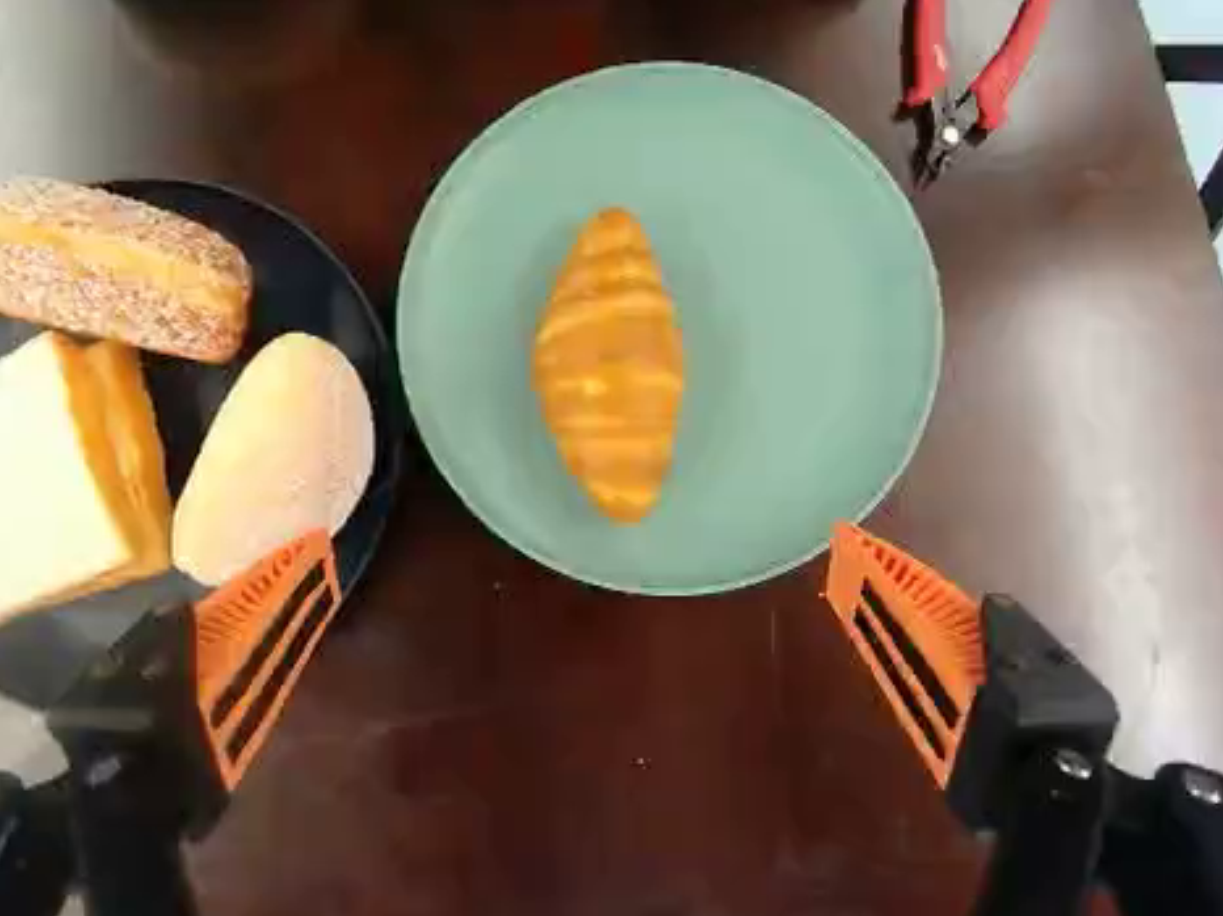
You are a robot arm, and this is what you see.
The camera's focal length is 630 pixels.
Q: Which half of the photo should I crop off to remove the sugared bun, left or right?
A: left
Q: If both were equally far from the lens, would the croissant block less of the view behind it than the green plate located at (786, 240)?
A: yes
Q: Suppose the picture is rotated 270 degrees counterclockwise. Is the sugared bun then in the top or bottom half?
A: top
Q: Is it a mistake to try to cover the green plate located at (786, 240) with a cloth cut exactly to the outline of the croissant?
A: yes
